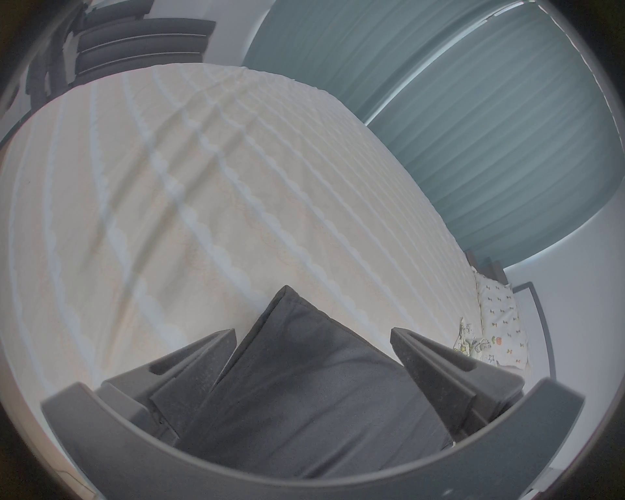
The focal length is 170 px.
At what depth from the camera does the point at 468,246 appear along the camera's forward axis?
3.935 ft

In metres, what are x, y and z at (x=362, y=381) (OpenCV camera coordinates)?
(0.060, 0.158, 0.168)

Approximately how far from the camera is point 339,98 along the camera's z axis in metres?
1.045

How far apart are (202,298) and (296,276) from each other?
0.326 ft

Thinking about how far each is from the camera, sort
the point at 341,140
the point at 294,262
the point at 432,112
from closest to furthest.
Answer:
the point at 294,262, the point at 341,140, the point at 432,112

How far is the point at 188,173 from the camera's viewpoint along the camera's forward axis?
16.0 centimetres

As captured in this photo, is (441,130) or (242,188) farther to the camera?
(441,130)

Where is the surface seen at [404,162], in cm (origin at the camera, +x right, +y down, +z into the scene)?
(72.3, -68.5, 112.6)

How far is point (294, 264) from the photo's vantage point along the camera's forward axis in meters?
0.194

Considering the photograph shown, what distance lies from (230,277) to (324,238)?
13.7cm

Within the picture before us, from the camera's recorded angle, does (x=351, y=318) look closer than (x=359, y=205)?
Yes

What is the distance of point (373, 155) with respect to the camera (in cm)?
59.2

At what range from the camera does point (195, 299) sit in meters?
0.124

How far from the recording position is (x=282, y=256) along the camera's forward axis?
189 millimetres

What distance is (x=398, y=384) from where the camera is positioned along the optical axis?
0.192 metres

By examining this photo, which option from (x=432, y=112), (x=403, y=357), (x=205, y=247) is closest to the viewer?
(x=403, y=357)

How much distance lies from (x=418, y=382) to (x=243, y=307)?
0.142 m

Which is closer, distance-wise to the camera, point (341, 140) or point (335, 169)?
point (335, 169)

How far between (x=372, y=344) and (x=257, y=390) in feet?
0.521

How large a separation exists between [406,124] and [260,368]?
1.501m

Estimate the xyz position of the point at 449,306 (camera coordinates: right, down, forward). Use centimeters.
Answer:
(43.3, 17.7, 42.9)

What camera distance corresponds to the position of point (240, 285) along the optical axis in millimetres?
151

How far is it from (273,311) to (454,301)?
2.122 ft
